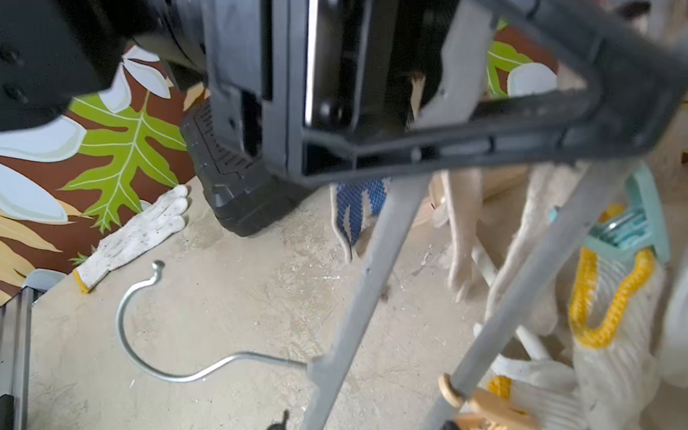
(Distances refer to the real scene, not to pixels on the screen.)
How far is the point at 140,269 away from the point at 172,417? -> 10 in
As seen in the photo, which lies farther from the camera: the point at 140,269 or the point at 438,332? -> the point at 140,269
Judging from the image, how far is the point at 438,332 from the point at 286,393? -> 6 in
